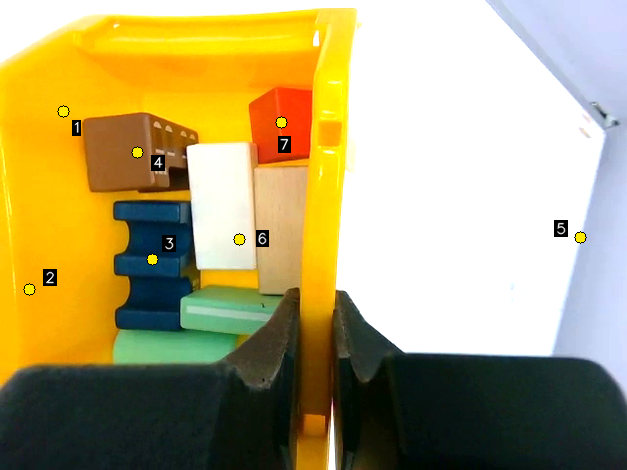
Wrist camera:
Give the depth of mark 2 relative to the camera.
~14.7 centimeters

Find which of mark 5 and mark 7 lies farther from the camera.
Mark 5

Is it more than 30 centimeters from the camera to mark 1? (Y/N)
N

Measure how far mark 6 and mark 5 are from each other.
~42.1 centimeters

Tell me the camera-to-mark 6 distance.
~18.0 centimeters

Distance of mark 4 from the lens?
~15.4 centimeters

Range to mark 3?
~17.9 centimeters

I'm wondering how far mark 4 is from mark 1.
~3.5 centimeters

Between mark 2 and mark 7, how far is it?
~12.0 centimeters

